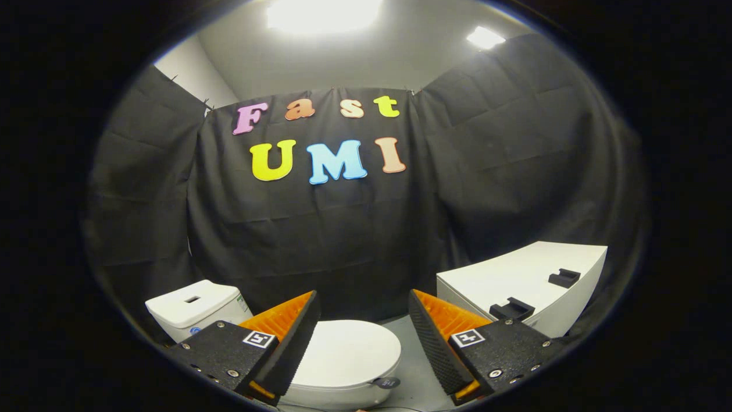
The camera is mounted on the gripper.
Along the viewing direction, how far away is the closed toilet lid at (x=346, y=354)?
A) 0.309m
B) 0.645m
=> A
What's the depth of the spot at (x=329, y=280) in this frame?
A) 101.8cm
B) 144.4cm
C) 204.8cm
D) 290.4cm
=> A
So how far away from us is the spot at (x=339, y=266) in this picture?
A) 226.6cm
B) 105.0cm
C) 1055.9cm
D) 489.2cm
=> B
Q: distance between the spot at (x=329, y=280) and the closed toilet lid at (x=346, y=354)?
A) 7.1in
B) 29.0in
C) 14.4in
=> B
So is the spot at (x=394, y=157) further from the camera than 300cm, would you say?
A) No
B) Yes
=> A
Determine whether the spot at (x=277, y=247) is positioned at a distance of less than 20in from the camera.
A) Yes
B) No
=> B
